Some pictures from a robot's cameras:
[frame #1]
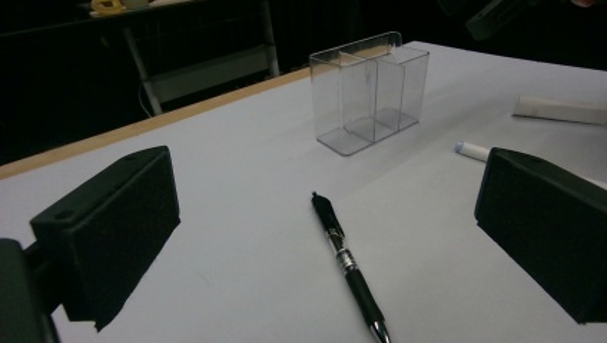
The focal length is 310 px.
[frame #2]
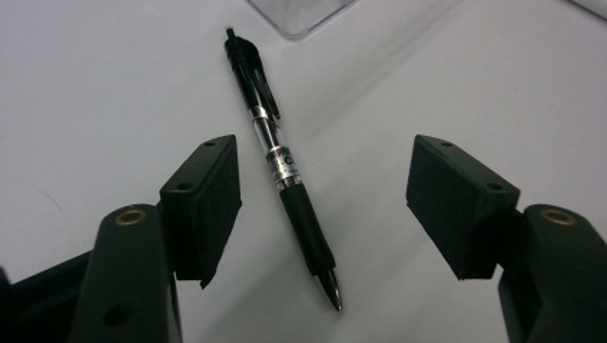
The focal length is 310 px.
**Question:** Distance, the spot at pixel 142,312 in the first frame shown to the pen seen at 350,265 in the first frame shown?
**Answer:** 14.9 cm

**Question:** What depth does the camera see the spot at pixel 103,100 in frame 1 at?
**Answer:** 164.2 cm

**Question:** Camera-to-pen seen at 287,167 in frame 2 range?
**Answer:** 14.2 cm

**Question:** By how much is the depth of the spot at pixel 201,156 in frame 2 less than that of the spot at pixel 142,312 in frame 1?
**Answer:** 12.3 cm

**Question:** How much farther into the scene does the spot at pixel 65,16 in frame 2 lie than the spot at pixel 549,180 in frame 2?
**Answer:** 2.9 cm

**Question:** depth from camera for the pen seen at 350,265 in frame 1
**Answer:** 22.1 cm

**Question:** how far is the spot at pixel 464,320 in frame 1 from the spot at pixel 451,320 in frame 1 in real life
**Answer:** 0.8 cm

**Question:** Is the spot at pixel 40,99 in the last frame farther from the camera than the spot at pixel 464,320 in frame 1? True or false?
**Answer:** False

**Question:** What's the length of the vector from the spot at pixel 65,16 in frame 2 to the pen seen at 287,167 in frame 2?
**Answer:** 16.2 cm

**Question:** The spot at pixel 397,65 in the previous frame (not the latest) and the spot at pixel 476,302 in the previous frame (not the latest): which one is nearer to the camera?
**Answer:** The spot at pixel 476,302 in the previous frame (not the latest)

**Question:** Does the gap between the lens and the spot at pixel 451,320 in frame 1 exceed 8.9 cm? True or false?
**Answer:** True

